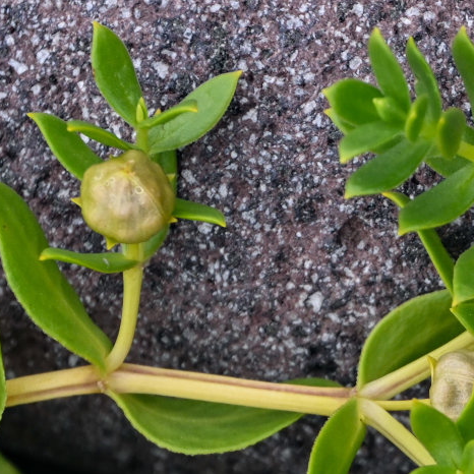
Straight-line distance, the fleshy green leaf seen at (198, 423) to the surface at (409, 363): 0.8 inches.
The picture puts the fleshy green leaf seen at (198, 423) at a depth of 6.8 inches.
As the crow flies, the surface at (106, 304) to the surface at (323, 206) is 1.0 inches.
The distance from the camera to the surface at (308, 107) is 6.8 inches.
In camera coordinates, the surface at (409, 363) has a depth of 6.7 inches.
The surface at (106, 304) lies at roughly 7.2 inches from the camera.
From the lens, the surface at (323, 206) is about 6.9 inches away.
